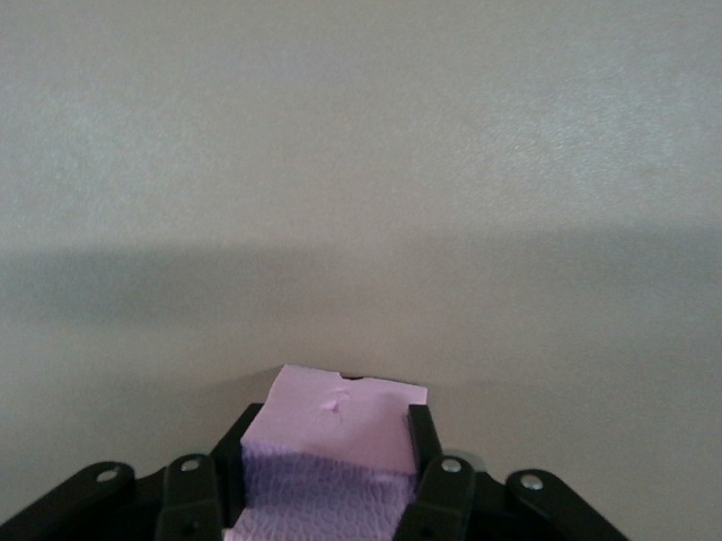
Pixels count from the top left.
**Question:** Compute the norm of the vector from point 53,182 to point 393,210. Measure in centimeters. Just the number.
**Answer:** 13.5

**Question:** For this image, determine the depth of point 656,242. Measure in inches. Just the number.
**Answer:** 6.9

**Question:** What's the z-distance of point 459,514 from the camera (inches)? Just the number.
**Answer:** 3.5

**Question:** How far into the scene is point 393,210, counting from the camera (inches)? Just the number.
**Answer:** 6.8

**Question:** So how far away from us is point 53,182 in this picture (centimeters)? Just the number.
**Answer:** 17.2

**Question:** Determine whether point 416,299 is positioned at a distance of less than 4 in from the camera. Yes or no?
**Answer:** no

